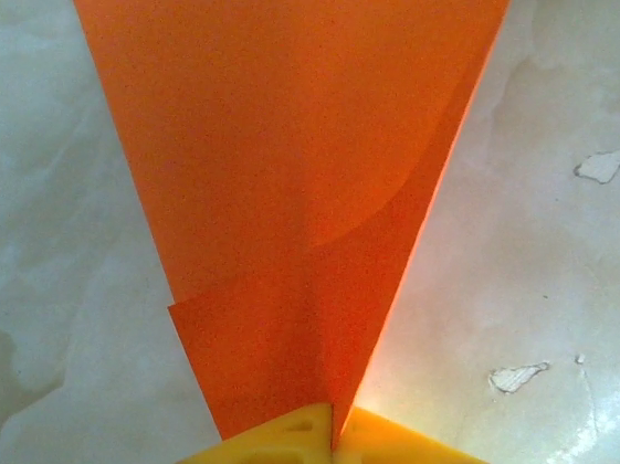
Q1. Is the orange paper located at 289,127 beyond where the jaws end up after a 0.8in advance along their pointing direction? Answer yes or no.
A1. yes

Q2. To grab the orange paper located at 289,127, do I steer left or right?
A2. left

